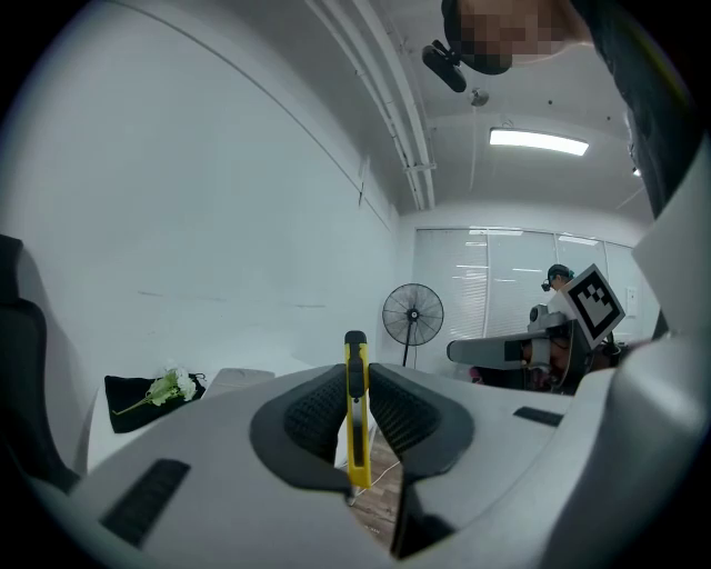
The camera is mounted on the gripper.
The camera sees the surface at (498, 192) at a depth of 1.79 m.
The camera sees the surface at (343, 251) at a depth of 1.28 m.
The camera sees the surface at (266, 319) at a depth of 0.75 m.
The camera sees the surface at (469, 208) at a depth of 2.00 m.
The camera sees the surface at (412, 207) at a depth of 2.42 m.
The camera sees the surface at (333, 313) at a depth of 1.22 m.
